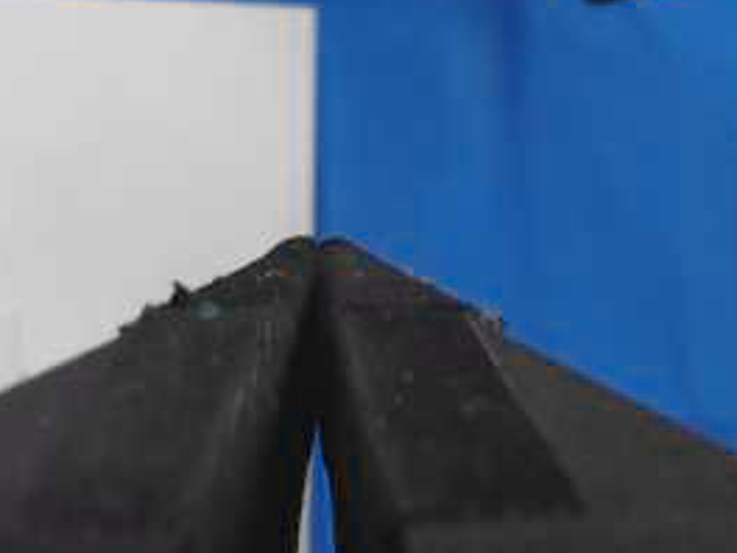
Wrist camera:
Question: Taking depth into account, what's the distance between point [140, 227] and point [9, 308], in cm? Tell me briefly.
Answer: Point [140, 227] and point [9, 308] sit about 4.4cm from each other.

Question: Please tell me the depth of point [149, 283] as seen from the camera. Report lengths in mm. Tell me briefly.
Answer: The z-distance from the camera to point [149, 283] is 418mm.

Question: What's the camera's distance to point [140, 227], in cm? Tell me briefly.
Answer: Point [140, 227] has a depth from the camera of 43.7cm.

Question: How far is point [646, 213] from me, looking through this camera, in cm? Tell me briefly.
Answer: Point [646, 213] sits 46.2cm from the camera.

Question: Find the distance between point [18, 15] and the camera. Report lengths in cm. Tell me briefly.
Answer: Point [18, 15] appears at a camera distance of 51.5cm.

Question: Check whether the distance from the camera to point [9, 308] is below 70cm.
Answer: yes

